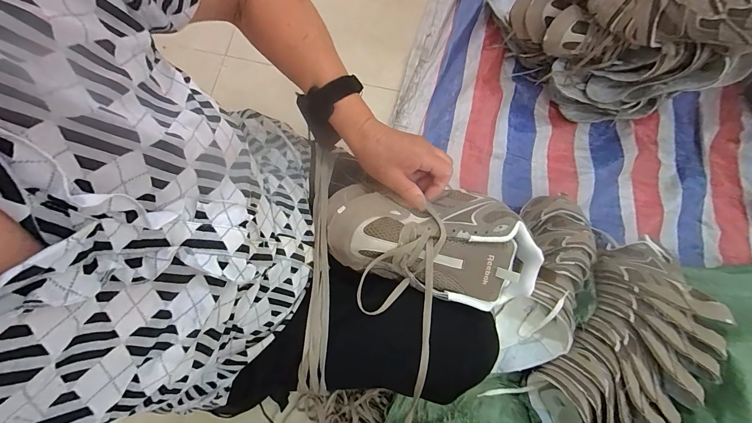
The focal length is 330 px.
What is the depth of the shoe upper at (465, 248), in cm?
38.5
